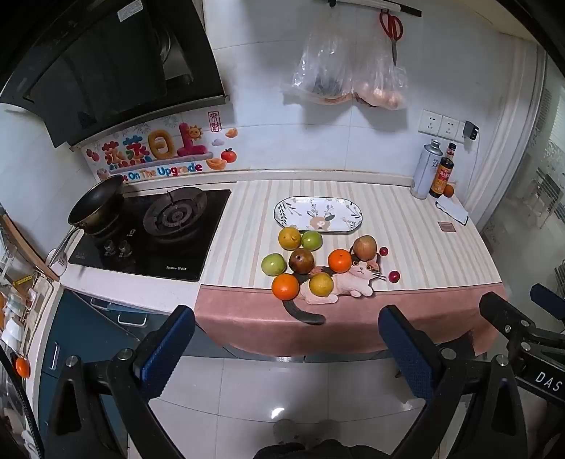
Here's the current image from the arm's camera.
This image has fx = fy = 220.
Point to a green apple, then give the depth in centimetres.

(312, 240), 59.2 centimeters

